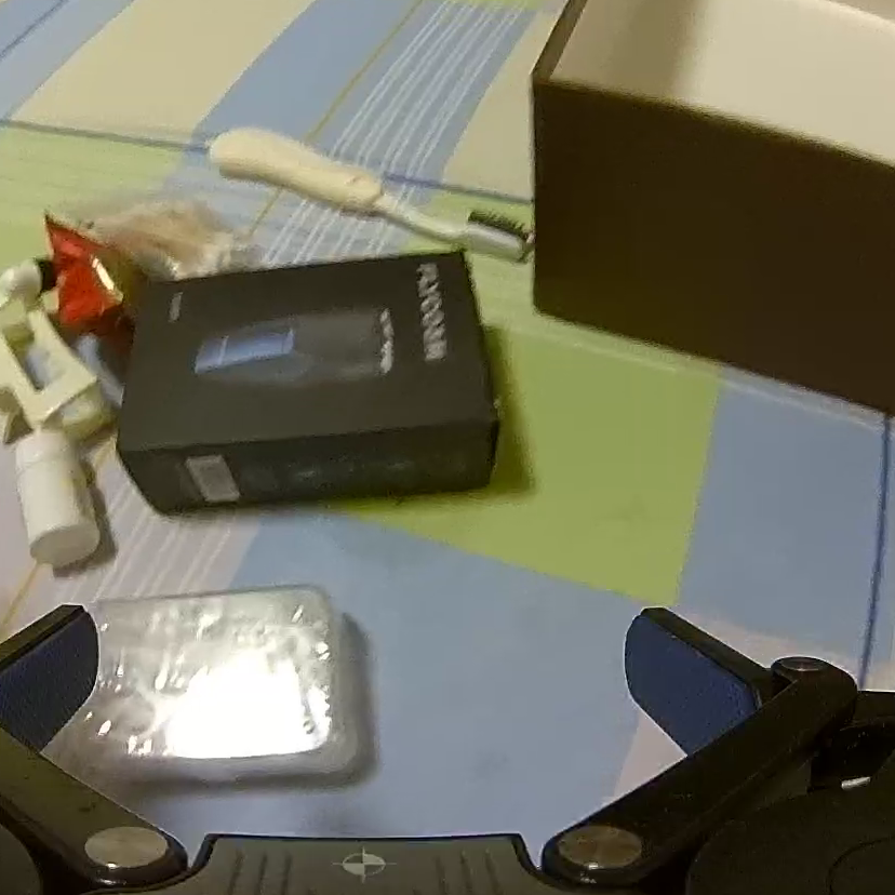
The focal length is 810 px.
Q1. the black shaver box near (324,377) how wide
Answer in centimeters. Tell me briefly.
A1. Approximately 8.6 cm.

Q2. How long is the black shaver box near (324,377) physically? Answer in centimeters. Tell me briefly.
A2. Approximately 12.6 cm.

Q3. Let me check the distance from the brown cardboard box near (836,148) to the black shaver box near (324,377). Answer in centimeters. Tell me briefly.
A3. Straight line: 18.1 cm.

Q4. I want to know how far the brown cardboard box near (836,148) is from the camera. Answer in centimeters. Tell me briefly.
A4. Somewhere near 20.1 cm.

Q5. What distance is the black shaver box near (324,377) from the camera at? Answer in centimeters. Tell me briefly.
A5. Depth: 27.2 cm.

